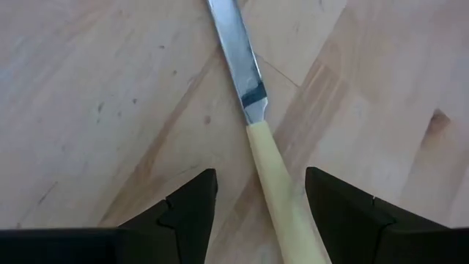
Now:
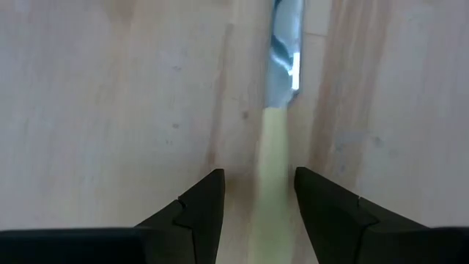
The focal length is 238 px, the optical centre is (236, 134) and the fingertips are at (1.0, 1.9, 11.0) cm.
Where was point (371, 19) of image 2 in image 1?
[332, 92]
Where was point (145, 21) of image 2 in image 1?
out of view
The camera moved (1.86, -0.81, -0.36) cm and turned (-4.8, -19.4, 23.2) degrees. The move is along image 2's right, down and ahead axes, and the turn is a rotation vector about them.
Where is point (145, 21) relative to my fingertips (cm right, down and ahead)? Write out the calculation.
Match in image 1: out of view, so can't triangulate
Estimated depth ≈ 10.9 cm
Right of the camera = (x - centre x) · depth / focal length = (145 - 236) · 10.9 / 238 = -4.2 cm
Down from the camera = (y - centre y) · depth / focal length = (21 - 134) · 10.9 / 238 = -5.2 cm
Offset = (right, down, depth) - fingertips = (-4.2, -5.2, 10.9) - (1.0, 1.9, 11.0) = (-5.2, -7.1, -0.1) cm
Between the fingers? no
